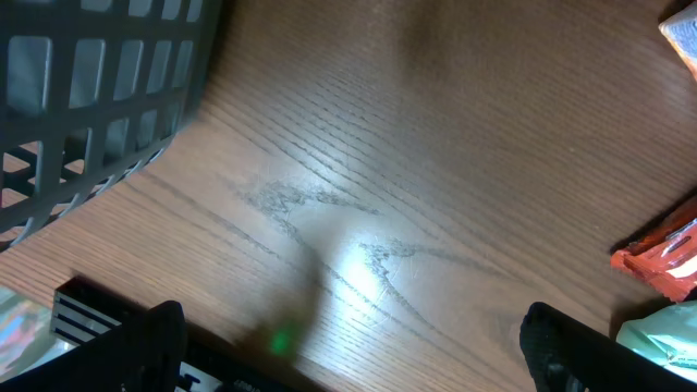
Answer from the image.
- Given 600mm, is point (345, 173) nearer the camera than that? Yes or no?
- yes
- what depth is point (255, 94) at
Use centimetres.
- approximately 24.5cm
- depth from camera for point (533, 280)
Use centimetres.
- approximately 25.9cm
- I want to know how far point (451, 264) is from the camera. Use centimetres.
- approximately 26.6cm
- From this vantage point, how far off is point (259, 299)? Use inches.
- approximately 12.2in
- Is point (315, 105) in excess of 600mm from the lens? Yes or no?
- no
